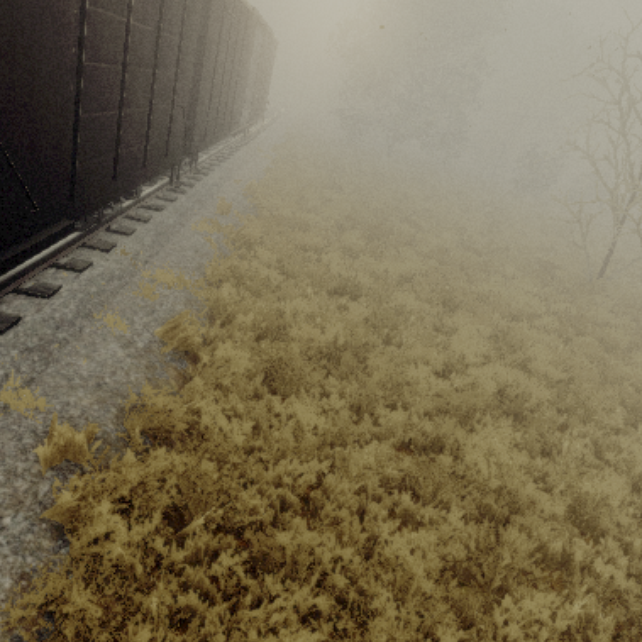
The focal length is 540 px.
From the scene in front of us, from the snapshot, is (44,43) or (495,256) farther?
(495,256)

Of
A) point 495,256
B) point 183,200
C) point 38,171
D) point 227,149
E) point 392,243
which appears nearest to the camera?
point 38,171

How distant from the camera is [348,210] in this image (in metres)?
16.8

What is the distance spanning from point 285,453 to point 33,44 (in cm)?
430

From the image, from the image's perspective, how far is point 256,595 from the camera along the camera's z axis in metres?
4.06

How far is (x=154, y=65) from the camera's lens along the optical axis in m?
7.55

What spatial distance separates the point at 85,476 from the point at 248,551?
4.62ft

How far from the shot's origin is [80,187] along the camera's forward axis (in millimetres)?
5883

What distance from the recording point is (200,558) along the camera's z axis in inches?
169

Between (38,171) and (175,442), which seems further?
(175,442)

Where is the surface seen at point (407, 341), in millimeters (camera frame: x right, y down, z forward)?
(1452, 334, 9244)

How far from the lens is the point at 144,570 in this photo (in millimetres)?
4187

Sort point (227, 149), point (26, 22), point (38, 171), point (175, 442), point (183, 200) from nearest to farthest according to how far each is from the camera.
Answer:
point (26, 22), point (38, 171), point (175, 442), point (183, 200), point (227, 149)

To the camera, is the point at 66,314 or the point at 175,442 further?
the point at 66,314

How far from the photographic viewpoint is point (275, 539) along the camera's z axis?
14.7 feet

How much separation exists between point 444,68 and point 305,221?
23822mm

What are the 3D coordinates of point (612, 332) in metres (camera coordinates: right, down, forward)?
(5.89, 0.23, 11.19)

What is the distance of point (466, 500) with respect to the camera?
5.57 m

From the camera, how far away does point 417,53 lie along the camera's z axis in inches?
1286

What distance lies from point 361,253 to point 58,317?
8367mm

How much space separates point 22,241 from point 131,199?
17.2 feet

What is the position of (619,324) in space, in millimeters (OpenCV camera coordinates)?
(6449, 59, 11966)

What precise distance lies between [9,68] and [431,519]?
5.33 m
